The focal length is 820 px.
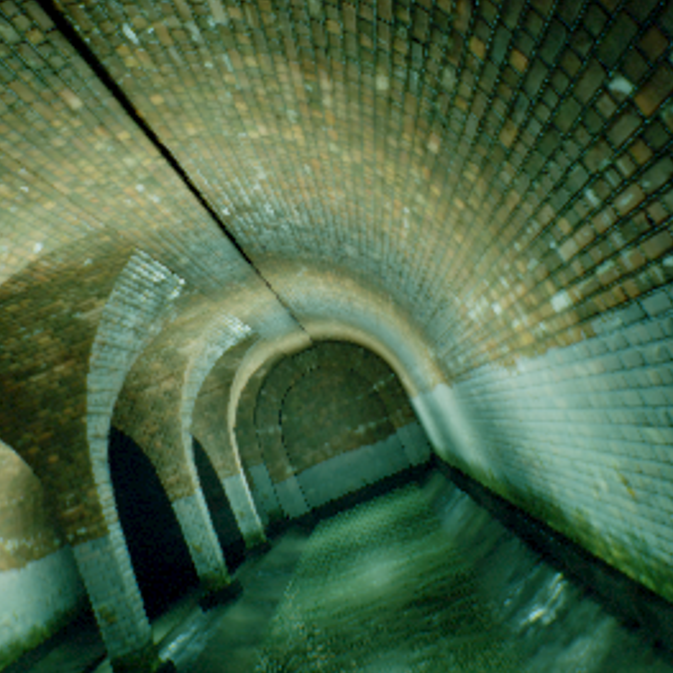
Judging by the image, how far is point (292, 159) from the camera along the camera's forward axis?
6.58 metres

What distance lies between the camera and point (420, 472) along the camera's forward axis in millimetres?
24425

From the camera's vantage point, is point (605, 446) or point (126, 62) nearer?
point (126, 62)

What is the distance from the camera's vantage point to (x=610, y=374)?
4.27 meters

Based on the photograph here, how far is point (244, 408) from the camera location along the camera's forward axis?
24.2 m

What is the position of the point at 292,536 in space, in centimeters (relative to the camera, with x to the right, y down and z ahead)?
(-117, 487, 2188)

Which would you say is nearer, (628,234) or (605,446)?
(628,234)

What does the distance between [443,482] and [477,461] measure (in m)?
6.20

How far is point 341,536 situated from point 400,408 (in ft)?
15.7

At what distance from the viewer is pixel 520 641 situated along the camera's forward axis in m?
7.53

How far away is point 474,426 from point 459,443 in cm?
353

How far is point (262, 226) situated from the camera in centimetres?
932

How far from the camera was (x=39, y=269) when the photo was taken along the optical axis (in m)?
7.91

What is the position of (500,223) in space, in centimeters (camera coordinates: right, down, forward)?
(92, -66, 469)

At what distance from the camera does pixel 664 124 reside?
7.92 ft

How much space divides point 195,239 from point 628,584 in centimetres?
514

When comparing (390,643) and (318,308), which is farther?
(318,308)

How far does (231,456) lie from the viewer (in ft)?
65.5

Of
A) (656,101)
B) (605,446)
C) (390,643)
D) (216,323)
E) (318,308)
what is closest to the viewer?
(656,101)

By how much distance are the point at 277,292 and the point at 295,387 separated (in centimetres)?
1115

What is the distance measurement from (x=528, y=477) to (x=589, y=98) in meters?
6.31

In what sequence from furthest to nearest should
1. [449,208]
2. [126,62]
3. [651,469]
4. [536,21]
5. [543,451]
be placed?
[543,451] > [449,208] > [126,62] > [651,469] > [536,21]

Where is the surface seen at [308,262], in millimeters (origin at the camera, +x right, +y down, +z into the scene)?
(-416, -1089, 11513)
